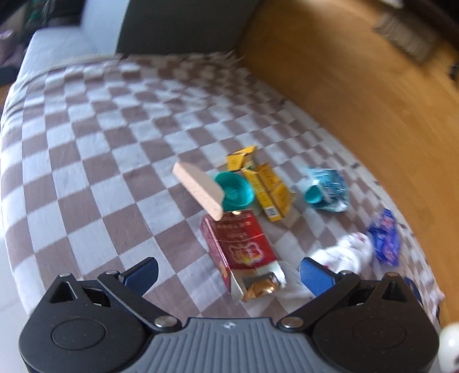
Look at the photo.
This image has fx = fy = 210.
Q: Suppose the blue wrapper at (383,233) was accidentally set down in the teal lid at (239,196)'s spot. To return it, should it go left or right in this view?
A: right
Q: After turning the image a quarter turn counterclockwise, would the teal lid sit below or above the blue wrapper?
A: below
